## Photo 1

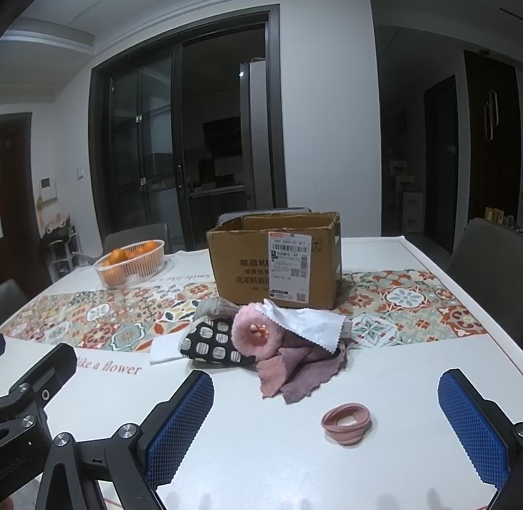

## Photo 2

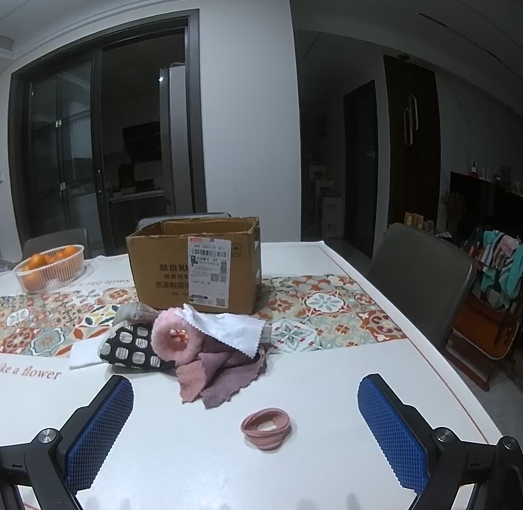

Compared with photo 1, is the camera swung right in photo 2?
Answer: Yes.
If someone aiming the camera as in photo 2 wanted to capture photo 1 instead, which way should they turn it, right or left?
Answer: Left.
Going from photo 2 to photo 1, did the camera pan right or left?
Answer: Left.
